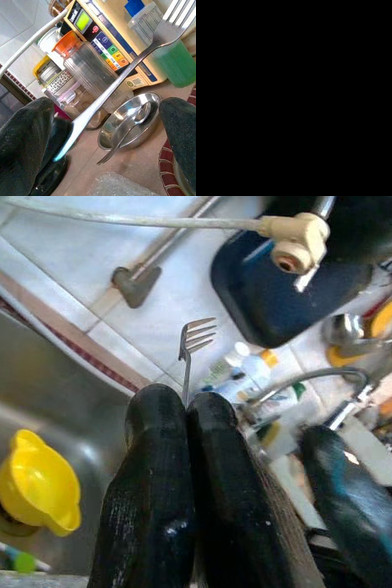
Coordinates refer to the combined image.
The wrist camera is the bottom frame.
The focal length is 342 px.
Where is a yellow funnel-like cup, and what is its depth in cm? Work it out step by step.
Pixel: (40, 485)
Opposite edges: (0, 464), (79, 502)
Size in the image = √((79 − 0)² + (502 − 464)²) = 88 px
True size ≈ 11.4 cm
Distance = focal length × true size / size in the image = 342 × 11.4 / 88 = 44.3 cm
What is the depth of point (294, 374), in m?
0.842
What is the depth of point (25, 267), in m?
0.468
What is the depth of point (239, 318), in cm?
64.4
